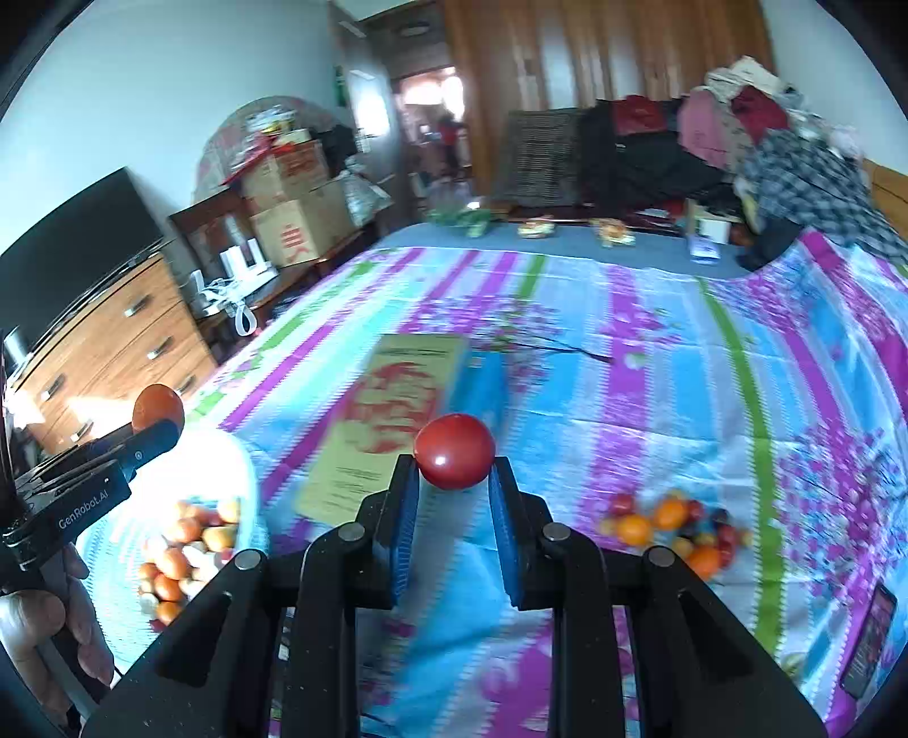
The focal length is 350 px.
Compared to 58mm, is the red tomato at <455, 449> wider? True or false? False.
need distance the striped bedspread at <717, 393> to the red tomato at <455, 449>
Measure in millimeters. 539mm.
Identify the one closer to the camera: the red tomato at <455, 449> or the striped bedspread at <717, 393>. The red tomato.
